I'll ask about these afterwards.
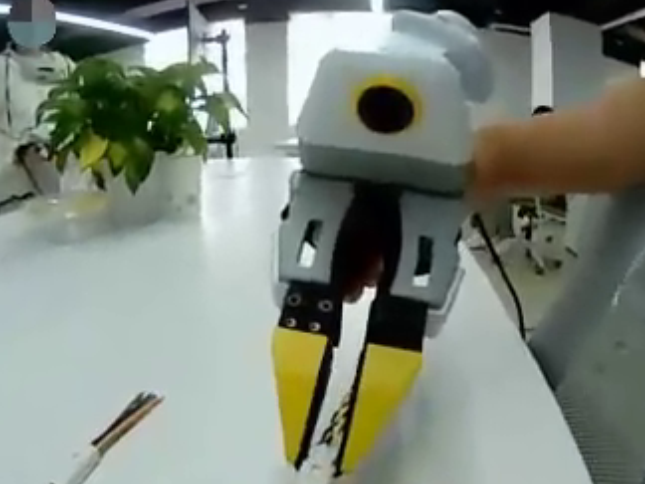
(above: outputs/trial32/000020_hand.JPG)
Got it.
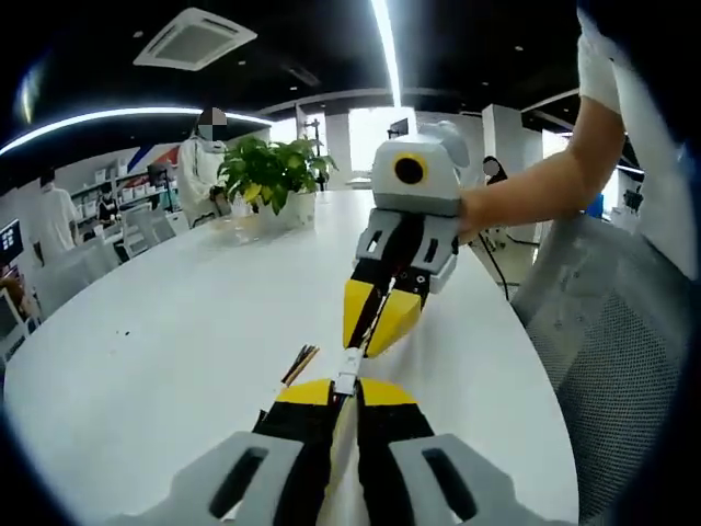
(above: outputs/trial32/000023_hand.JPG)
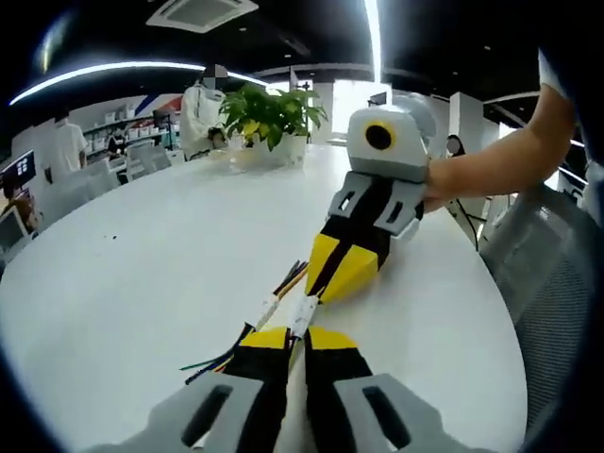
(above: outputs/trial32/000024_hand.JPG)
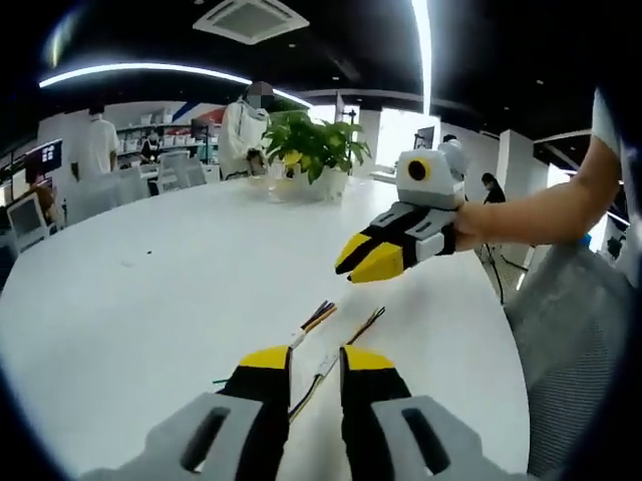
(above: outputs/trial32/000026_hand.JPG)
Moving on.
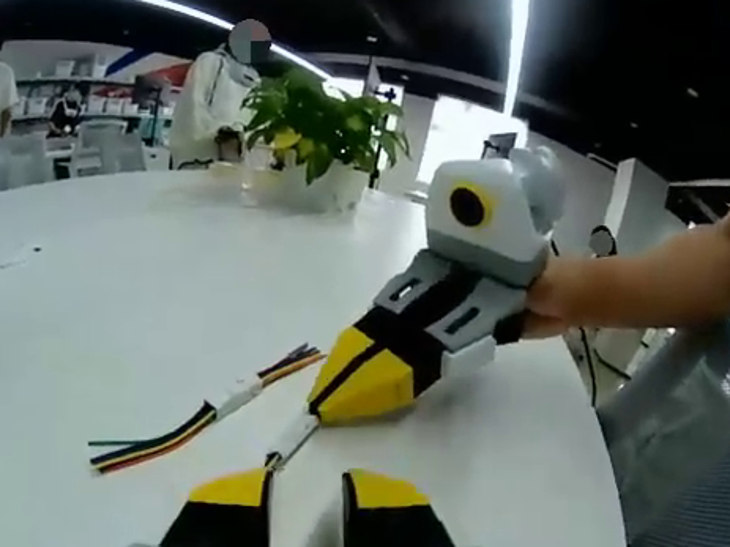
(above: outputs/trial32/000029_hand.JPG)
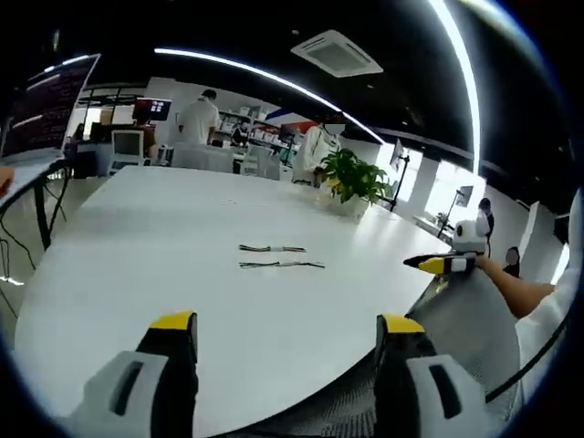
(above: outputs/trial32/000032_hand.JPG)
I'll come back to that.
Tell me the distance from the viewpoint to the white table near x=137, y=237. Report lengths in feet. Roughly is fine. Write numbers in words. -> One foot.
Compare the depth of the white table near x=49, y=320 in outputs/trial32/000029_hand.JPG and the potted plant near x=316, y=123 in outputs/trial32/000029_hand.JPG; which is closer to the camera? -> The white table.
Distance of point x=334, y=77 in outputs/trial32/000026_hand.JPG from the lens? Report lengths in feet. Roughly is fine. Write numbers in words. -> Twelve feet.
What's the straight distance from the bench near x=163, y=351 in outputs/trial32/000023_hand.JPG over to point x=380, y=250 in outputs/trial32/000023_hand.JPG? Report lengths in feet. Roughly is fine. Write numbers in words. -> One foot.
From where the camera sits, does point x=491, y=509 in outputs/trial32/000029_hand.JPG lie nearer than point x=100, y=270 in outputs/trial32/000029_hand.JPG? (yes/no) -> Yes.
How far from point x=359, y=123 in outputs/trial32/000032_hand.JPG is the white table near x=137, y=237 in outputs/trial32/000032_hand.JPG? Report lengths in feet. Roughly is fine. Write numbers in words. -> Nineteen feet.
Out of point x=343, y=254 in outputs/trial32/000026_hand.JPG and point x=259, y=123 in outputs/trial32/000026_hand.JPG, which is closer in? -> Point x=343, y=254 in outputs/trial32/000026_hand.JPG.
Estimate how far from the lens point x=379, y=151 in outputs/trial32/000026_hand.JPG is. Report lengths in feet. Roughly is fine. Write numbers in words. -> Sixteen feet.
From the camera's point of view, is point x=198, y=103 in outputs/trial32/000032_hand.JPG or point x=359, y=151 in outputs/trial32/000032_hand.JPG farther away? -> Point x=359, y=151 in outputs/trial32/000032_hand.JPG.
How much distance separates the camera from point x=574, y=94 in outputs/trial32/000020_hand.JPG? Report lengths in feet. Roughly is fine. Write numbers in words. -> Thirteen feet.
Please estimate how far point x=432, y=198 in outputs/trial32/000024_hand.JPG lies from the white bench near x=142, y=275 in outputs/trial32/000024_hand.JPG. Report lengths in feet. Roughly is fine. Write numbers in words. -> One foot.
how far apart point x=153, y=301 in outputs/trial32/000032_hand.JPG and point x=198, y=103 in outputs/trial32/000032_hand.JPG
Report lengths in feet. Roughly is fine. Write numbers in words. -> Nine feet.
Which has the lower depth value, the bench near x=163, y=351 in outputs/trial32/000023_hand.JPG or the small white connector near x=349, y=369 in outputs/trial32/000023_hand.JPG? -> The small white connector.
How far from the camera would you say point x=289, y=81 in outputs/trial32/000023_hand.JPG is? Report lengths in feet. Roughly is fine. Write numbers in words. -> Ten feet.
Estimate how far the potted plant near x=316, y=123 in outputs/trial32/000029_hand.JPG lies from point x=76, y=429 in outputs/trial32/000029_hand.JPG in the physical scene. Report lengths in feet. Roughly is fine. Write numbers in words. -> Two feet.
